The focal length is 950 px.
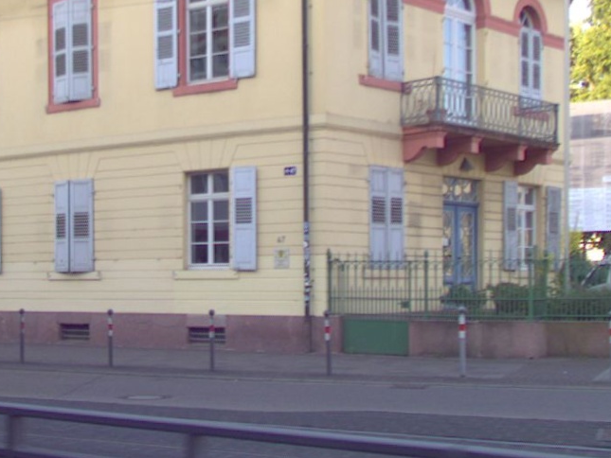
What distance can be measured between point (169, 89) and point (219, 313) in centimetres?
473

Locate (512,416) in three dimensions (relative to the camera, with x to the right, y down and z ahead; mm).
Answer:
(2156, 1943, 10383)

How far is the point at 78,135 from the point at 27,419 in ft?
41.0

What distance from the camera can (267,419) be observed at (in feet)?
31.4

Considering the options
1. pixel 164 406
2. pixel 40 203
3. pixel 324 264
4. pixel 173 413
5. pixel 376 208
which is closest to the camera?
pixel 173 413

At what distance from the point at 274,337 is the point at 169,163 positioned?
14.0 feet

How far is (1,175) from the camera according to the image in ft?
71.7

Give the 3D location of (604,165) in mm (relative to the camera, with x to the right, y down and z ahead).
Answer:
(13714, -2832, 47197)

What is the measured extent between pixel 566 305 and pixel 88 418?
1097 centimetres

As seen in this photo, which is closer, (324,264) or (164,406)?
(164,406)

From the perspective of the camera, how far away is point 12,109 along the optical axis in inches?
861

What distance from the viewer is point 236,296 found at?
19084 millimetres

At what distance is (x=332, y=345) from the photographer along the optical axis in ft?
48.6

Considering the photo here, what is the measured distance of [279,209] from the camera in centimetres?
1879

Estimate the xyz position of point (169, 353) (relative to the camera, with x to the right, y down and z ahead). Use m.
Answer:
(-2.78, 2.46, 18.95)

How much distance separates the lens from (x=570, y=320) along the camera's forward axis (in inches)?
681

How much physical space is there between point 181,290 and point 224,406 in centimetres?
885

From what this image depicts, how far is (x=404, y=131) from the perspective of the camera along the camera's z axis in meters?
20.1

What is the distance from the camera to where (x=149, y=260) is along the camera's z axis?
20.1 metres

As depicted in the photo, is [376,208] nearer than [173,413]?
No

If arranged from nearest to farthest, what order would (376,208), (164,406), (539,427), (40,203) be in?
(539,427), (164,406), (376,208), (40,203)

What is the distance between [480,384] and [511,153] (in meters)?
9.35

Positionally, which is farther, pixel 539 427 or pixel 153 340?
pixel 153 340
